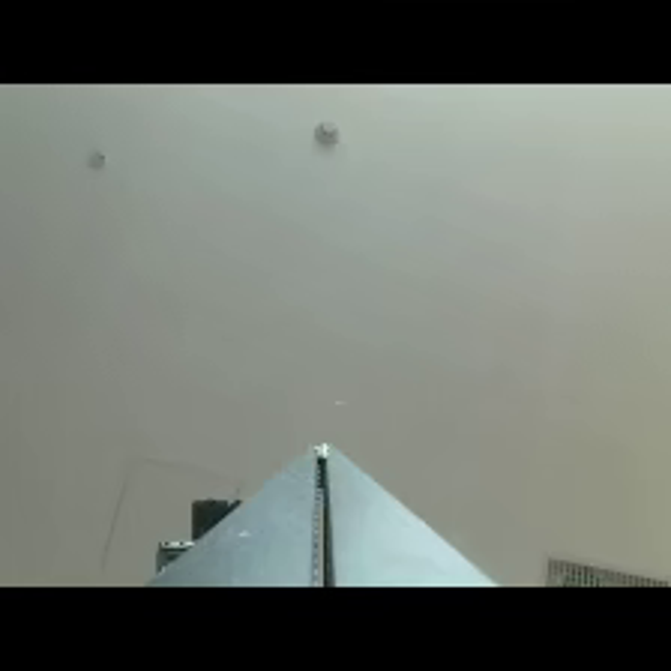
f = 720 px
Judging by eye, the spot at <603, 331> is 19.1 inches from the camera.
The distance from the camera to the spot at <133, 345> comes out to 17.8 inches.
A straight line from the spot at <286, 313> to the spot at <133, 345> would be 3.9 inches long.
